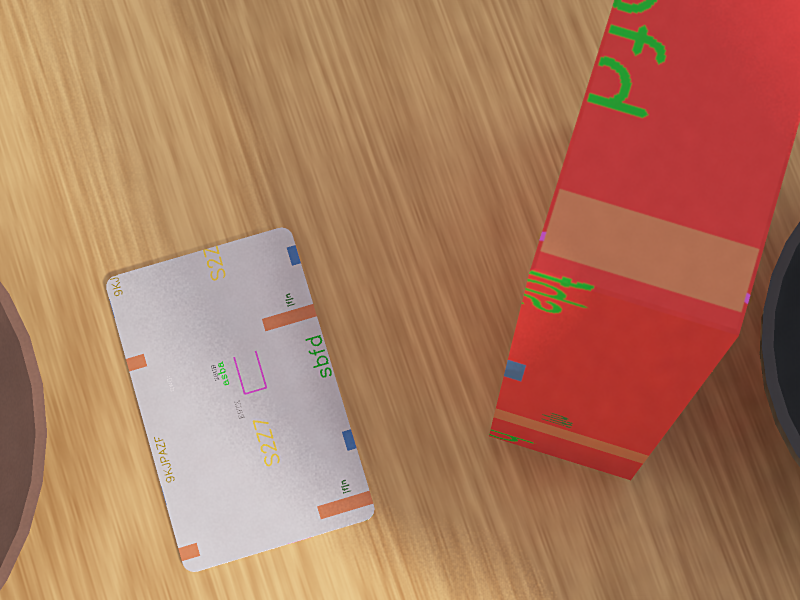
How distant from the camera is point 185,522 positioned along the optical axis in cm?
55.1

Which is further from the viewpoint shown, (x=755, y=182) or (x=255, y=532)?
(x=255, y=532)

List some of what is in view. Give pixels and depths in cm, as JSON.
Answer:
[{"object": "box", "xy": [653, 227], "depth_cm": 38.0}]

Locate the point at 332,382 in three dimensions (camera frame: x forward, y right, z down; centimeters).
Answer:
(56.0, -1.9, 2.3)

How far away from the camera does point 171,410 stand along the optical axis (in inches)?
21.98

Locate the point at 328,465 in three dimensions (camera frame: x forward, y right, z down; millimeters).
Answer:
(555, -20, 45)

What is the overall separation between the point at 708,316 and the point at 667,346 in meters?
0.03

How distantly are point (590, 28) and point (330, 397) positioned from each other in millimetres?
131

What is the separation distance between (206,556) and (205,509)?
0.01 m

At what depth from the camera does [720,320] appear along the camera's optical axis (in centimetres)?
37.6

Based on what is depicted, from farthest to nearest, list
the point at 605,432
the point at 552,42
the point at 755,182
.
the point at 552,42
the point at 605,432
the point at 755,182

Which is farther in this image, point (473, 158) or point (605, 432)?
point (473, 158)

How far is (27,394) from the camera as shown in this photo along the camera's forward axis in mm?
533

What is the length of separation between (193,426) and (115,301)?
0.137 ft

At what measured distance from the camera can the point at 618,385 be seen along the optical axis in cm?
44.7

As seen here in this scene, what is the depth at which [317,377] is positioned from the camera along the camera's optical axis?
1.838 ft

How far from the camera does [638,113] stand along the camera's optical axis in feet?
1.26

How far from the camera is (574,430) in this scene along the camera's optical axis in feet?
1.68
